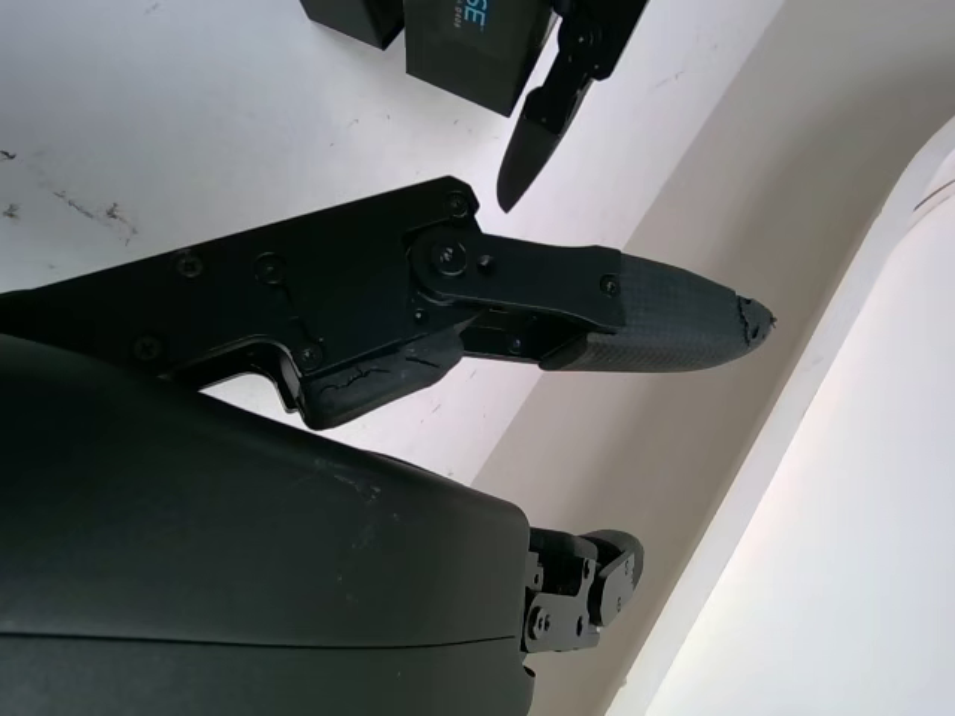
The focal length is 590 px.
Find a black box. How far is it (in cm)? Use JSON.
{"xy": [363, 26], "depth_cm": 19.6}
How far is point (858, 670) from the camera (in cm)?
76.0
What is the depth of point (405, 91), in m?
0.282
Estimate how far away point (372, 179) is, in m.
0.295
